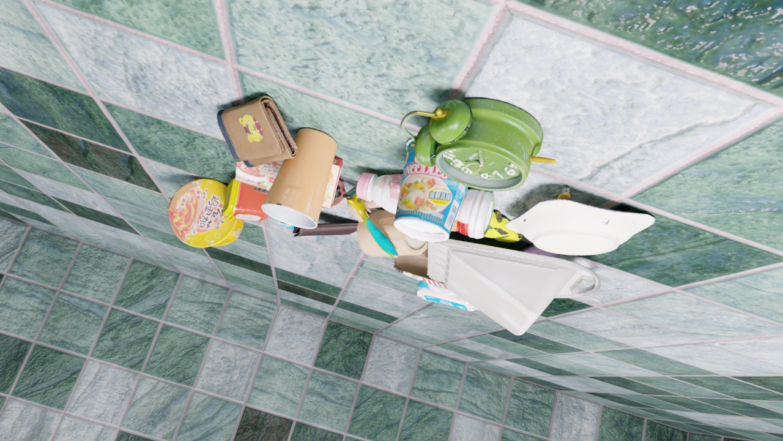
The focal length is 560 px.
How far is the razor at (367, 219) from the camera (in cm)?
90.2
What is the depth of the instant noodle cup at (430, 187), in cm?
70.7
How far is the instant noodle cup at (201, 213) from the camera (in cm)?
115.8
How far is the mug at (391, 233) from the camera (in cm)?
95.2
